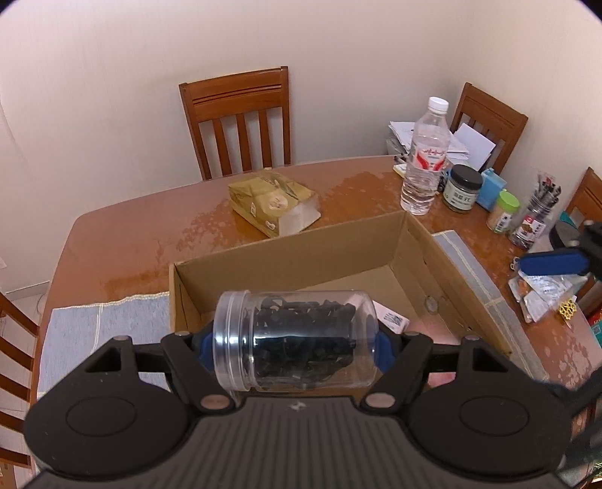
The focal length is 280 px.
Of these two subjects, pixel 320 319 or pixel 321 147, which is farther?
pixel 321 147

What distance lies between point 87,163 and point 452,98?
1651 millimetres

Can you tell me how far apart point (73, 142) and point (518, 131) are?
171.8 cm

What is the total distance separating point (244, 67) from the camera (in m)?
0.800

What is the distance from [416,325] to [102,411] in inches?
13.83

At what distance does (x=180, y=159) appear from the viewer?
971 millimetres

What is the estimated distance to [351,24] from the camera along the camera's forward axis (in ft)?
2.498

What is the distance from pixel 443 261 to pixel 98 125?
1.102 metres

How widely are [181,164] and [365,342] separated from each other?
106.8cm

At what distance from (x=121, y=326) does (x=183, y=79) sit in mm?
828

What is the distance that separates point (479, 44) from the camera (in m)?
0.793

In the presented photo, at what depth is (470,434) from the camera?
0.136ft

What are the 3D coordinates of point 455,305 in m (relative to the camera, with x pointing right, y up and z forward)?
(0.173, -0.058, 0.270)

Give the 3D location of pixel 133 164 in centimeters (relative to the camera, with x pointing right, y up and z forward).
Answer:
(-63.3, 34.0, 91.1)

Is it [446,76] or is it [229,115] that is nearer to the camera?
[229,115]

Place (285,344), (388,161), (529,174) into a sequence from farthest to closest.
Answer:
(529,174) > (388,161) > (285,344)

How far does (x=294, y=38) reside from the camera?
2.511 feet

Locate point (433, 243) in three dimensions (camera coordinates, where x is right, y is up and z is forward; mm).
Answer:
(151, 10, 288)

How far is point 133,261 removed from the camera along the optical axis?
0.405 m

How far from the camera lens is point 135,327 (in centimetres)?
32.1

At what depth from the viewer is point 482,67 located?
84.2 centimetres

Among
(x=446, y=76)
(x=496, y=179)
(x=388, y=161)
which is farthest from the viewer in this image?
(x=446, y=76)
